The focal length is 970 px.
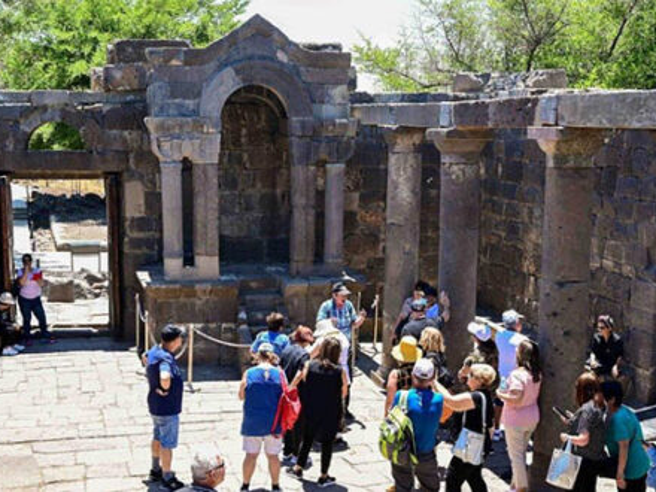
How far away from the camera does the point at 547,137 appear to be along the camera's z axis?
864 cm

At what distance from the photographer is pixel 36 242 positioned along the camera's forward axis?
26.2 meters

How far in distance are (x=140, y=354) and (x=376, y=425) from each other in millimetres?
4632

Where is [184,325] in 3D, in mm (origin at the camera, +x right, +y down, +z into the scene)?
(-2057, 1140, 13801)

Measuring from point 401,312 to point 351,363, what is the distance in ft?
3.67

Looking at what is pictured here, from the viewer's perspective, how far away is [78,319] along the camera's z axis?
56.0 feet

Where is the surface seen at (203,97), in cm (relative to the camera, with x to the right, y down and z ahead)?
(-174, -207, 1349)

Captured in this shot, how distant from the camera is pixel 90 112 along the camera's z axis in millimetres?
14681

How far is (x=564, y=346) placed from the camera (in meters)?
9.00

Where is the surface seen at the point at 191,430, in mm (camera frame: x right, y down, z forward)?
(-1571, 2121, 11121)

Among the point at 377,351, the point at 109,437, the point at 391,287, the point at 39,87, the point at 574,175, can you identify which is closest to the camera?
the point at 574,175

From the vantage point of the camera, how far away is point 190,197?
15367mm

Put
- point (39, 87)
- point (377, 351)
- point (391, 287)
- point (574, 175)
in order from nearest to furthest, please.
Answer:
point (574, 175), point (391, 287), point (377, 351), point (39, 87)

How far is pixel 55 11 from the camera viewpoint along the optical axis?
1126 inches

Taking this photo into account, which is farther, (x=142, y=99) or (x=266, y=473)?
(x=142, y=99)

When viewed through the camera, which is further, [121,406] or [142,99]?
[142,99]

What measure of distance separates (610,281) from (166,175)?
6266mm

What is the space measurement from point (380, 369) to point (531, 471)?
4.08 metres

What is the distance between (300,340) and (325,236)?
16.3 feet

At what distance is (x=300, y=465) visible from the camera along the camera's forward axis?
31.4ft

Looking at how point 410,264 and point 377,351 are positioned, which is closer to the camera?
point 410,264

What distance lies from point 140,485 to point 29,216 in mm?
20264

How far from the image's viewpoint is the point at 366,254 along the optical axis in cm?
1652
